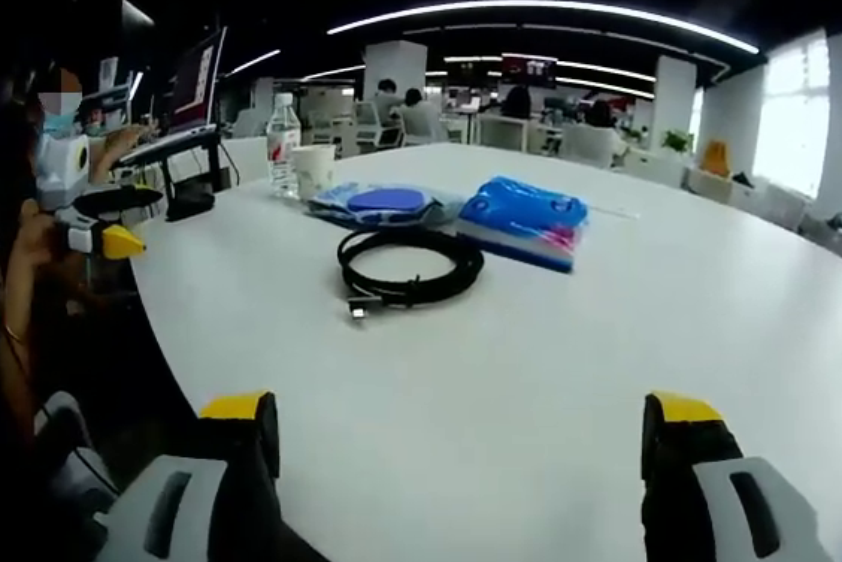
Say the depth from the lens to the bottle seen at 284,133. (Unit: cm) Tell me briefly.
Depth: 44.2 centimetres.

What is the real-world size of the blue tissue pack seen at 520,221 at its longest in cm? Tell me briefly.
Best guess, 12.4 centimetres.

